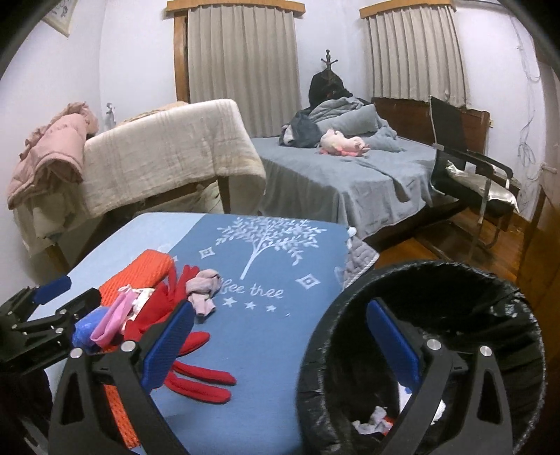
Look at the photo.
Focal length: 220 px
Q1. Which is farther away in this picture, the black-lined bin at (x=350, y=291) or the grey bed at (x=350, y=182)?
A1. the grey bed

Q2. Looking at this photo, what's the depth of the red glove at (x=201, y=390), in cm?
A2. about 15.7cm

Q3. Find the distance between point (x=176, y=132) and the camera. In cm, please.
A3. about 57.4cm

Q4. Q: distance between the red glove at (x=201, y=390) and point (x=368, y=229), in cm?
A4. about 93.5cm

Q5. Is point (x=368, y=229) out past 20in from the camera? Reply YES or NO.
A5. YES

